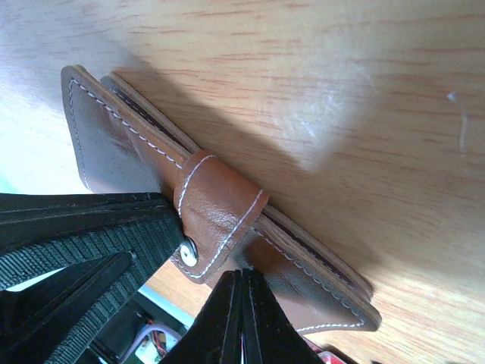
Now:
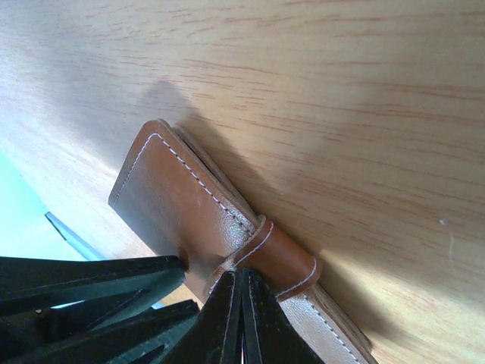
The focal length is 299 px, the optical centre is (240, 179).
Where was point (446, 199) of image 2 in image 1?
[458, 57]
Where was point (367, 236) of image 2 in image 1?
[355, 148]
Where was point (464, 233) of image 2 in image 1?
[482, 107]
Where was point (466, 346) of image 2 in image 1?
[481, 276]
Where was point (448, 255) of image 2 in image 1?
[459, 148]
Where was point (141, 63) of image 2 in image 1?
out of view
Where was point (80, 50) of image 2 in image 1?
out of view
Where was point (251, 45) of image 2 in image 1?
out of view
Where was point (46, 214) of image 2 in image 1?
hidden
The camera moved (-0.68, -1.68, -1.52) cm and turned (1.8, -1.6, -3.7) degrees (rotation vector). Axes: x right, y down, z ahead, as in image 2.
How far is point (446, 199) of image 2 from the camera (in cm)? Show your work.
Match in image 1: (458, 57)
Lens distortion: small
With the camera's turn undone = (458, 57) rotated by (-1.8, 1.6, 3.7) degrees = (476, 80)
Shift in y = 80 - 199 = -119 px
Pixels from centre = 80 - 179 = -99 px
Depth = (focal length * move down - pixels from centre * move ahead) / shift = (299 * (-1.68) - (-99) * (-1.52)) / (-119) = (-502.32 - 150.48) / (-119) = -652.8 / (-119) = 5.5 cm
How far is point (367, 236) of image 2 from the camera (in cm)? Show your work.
Match in image 1: (355, 148)
Lens distortion: small
With the camera's turn undone = (355, 148) rotated by (-1.8, 1.6, 3.7) degrees = (366, 165)
Shift in y = 165 - 236 = -71 px
Pixels from centre = 165 - 179 = -14 px
Depth = (focal length * move down - pixels from centre * move ahead) / shift = (299 * (-1.68) - (-14) * (-1.52)) / (-71) = (-502.32 - 21.28) / (-71) = -523.6 / (-71) = 7.4 cm
